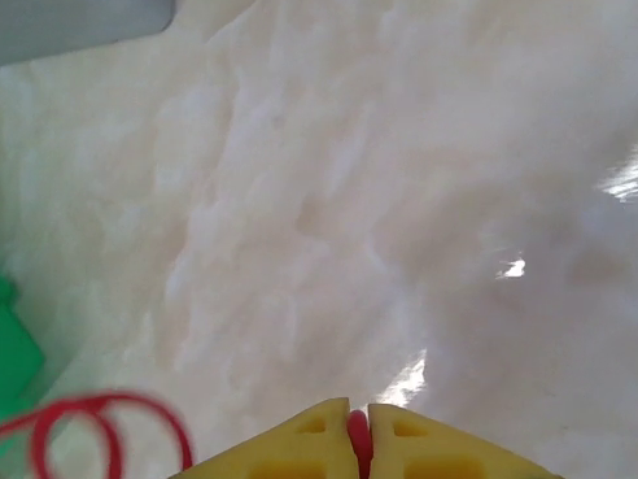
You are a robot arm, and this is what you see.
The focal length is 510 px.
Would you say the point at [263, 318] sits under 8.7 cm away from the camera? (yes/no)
No
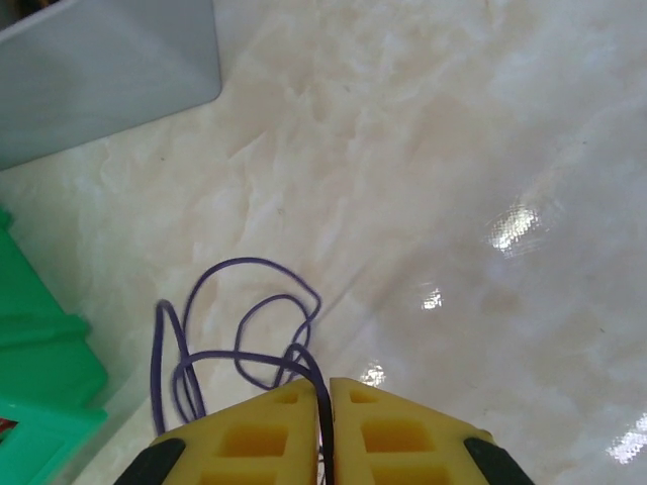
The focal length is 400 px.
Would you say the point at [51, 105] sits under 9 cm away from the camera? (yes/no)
No
